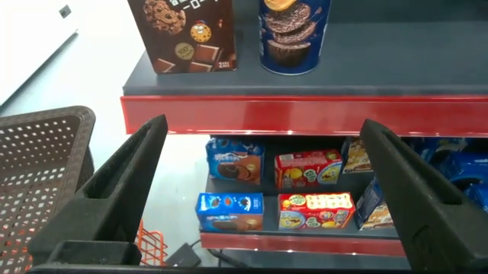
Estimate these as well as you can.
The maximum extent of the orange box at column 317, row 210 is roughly 5.5in.
